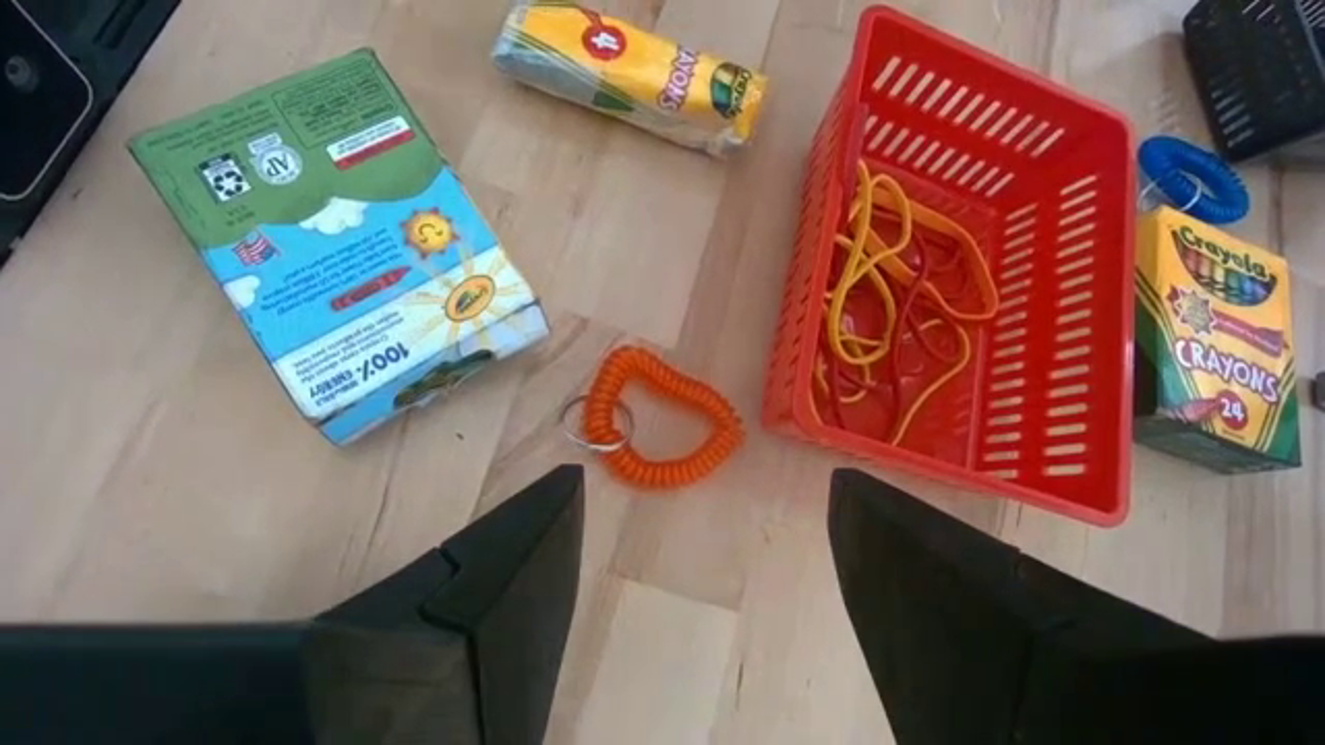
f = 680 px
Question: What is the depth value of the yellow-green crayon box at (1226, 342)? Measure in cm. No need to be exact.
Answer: 27 centimeters.

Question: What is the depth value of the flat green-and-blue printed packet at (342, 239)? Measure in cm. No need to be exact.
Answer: 19 centimeters.

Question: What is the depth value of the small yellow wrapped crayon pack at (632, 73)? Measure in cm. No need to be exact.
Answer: 23 centimeters.

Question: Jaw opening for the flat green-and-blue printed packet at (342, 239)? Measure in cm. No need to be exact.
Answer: 7 centimeters.

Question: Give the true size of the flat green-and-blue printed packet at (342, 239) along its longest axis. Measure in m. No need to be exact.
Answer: 0.10 meters.

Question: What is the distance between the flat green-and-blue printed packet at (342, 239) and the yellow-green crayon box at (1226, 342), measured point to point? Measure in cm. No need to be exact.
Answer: 33 centimeters.

